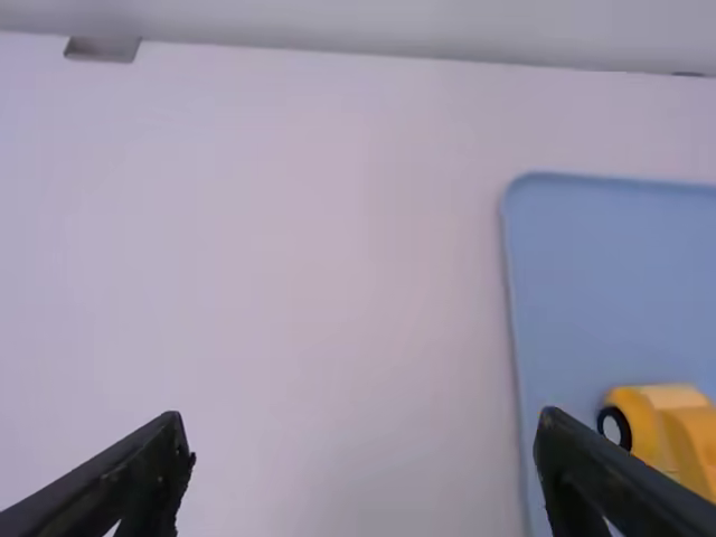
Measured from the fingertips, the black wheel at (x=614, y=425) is 23 cm away.
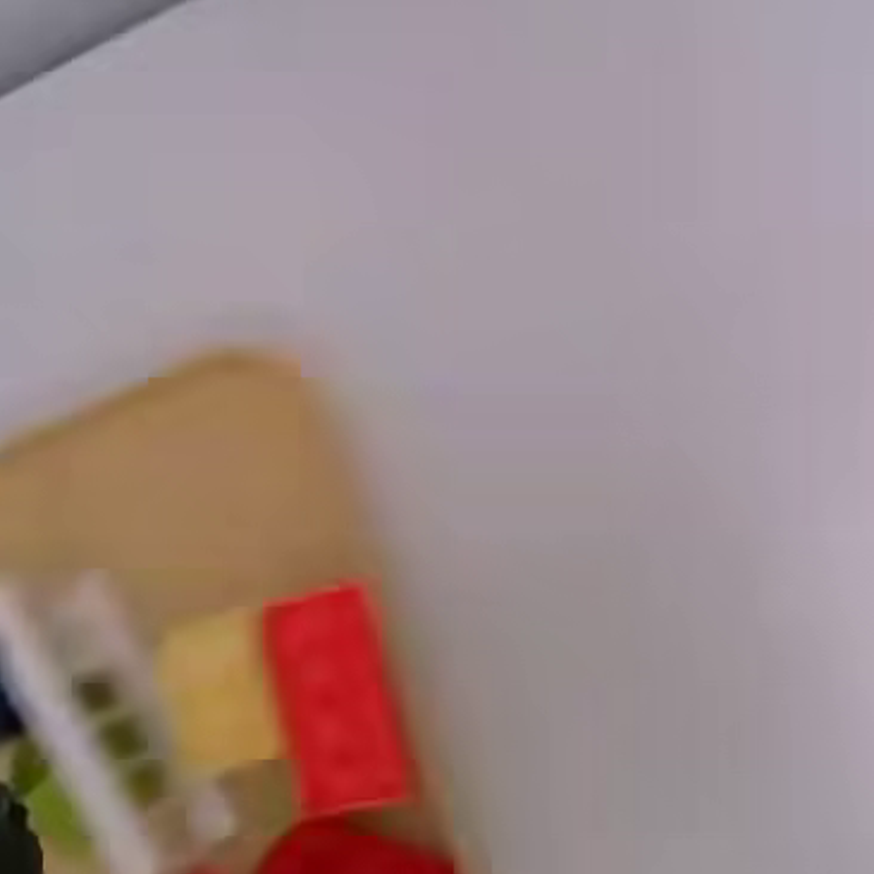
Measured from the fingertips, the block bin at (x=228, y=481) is 22 cm away.
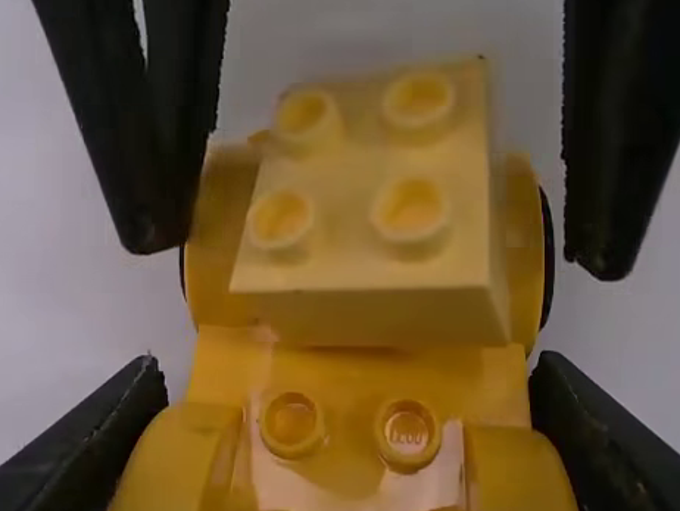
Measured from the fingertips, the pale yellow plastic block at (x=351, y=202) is 4 cm away.
